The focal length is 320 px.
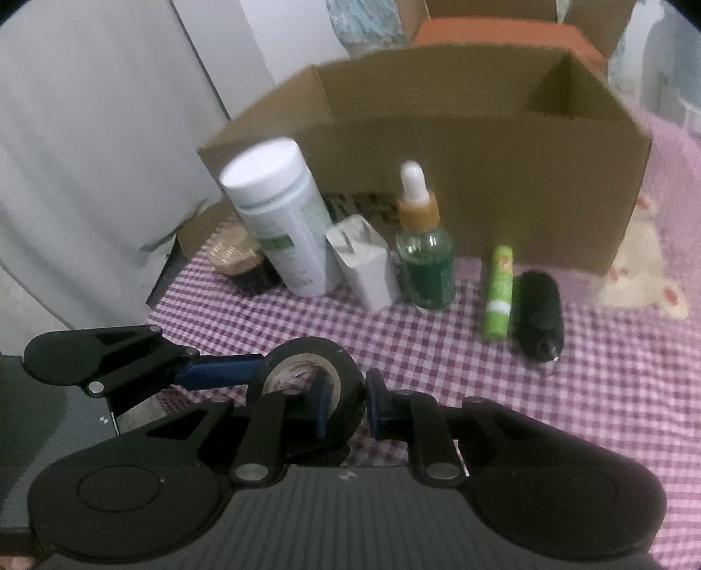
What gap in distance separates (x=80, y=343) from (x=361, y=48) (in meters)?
1.488

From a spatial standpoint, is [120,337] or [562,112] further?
[562,112]

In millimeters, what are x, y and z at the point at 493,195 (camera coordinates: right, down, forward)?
(82, -58, 166)

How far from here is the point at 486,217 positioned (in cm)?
18.1

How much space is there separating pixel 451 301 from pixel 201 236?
1.115 m

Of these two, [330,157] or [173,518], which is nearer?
[173,518]

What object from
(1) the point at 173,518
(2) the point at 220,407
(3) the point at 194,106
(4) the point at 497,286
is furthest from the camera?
(3) the point at 194,106

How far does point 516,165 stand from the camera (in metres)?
0.144

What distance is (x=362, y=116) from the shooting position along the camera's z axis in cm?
35.6

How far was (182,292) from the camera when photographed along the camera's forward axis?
290 mm

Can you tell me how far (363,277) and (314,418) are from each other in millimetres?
110

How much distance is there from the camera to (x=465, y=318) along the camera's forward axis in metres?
0.192

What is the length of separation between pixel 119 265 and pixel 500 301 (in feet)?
3.700

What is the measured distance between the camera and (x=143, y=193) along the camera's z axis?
0.903 m

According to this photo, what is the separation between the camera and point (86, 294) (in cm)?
76.8

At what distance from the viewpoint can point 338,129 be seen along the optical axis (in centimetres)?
16.6

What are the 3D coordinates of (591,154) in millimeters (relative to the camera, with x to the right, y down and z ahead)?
(120, -71, 117)

